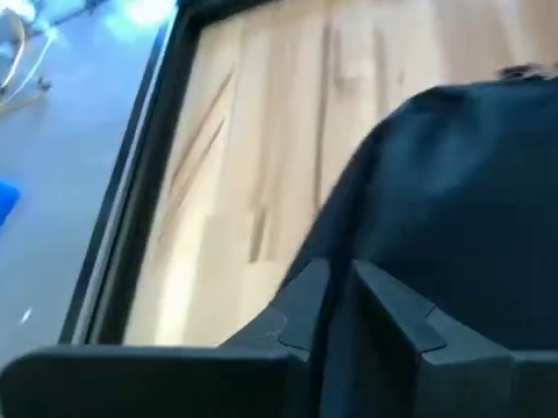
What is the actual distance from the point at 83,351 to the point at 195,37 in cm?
41.0

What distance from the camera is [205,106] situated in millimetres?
345

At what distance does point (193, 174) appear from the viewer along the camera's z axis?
31.6cm

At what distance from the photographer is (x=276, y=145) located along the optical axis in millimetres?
284

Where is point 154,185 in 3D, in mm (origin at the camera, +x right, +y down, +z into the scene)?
(-106, -20, 330)

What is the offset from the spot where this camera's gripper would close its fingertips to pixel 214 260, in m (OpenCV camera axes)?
(-0.063, 0.016, 0.161)

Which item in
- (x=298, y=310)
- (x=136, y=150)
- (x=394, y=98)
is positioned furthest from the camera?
(x=136, y=150)

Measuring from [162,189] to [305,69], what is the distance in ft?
0.510

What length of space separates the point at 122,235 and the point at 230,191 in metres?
0.092

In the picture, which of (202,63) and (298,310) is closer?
(298,310)

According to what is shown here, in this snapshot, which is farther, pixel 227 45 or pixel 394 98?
pixel 227 45

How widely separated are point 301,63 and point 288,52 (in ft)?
0.071

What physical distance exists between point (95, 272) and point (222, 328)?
0.382 feet

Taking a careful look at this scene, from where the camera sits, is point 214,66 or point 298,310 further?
point 214,66

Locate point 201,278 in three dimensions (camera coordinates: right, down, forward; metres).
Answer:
(-0.054, 0.049, 0.268)

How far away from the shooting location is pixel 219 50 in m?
0.371

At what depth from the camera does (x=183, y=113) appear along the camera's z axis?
35.6 cm

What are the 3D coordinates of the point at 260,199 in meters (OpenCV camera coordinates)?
(-0.012, -0.007, 0.271)

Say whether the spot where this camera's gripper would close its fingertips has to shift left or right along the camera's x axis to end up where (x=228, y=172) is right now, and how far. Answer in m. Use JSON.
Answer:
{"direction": "left", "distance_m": 0.057}

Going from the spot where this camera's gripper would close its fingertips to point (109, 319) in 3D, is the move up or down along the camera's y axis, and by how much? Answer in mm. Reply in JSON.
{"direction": "down", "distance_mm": 59}

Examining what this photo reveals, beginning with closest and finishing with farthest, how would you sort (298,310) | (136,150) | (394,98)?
(298,310)
(394,98)
(136,150)

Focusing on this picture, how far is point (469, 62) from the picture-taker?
9.18 inches

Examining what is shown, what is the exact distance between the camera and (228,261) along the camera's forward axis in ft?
0.862

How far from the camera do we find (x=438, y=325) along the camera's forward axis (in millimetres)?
64

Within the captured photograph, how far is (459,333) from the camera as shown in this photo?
0.062 meters

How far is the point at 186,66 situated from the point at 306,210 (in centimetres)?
22.2

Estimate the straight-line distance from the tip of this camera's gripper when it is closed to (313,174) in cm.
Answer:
15.5
